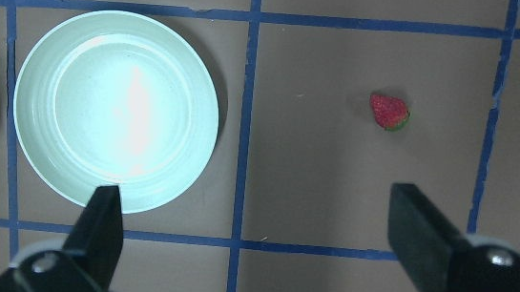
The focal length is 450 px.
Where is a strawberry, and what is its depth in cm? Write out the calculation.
Position in the image: (391, 114)
Edges: (373, 112), (408, 112)
Size in the image = 408 - 373 = 35 px
Actual size ≈ 3.1 cm
Distance from the camera = focal length × actual size / size in the image = 450 × 3.1 / 35 = 39.9 cm
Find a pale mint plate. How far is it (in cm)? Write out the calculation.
Position in the image: (115, 97)
Edges: (14, 94), (217, 127)
Size in the image = √((217 - 14)² + (127 - 94)²) = 206 px
Actual size ≈ 19.5 cm
Distance from the camera = focal length × actual size / size in the image = 450 × 19.5 / 206 = 42.6 cm
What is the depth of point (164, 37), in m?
0.414
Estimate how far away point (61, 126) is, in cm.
44.4
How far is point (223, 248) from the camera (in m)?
0.471
